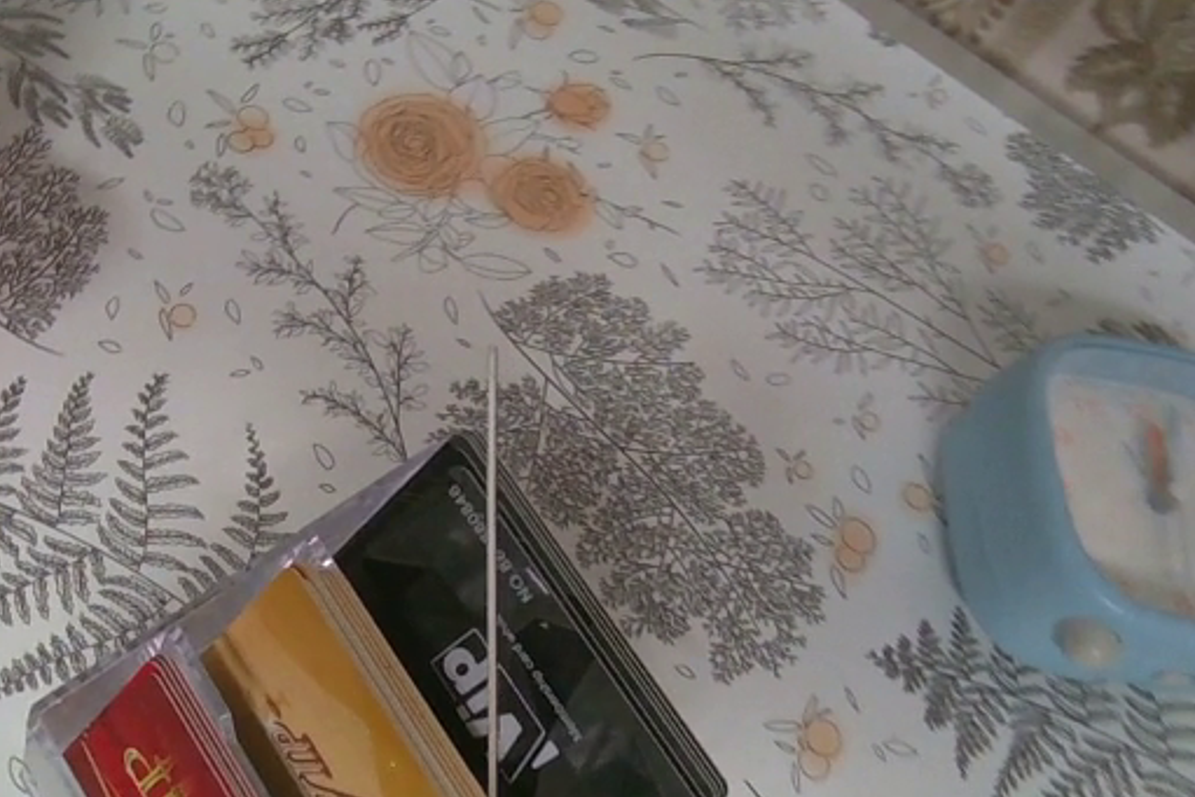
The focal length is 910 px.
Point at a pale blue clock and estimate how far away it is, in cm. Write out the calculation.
Location: (1076, 468)
Opposite edges: (1076, 337), (1076, 676)
Apparent size = 676 - 337 = 339 px
Physical size ≈ 9.2 cm
Distance = focal length * physical size / apparent size = 910 * 9.2 / 339 = 24.7 cm
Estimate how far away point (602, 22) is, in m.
0.311
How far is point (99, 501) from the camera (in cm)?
24.1
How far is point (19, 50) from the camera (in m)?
0.280
